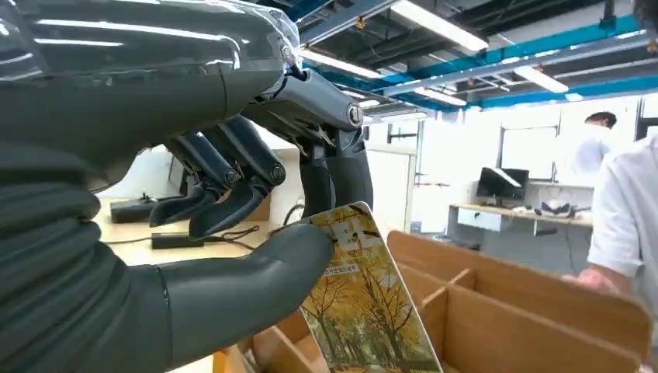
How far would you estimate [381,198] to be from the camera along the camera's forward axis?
622 millimetres

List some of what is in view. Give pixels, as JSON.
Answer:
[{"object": "glossy tree-print card", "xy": [363, 311]}]

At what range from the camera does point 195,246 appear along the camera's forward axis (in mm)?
733

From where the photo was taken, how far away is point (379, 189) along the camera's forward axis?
616 millimetres
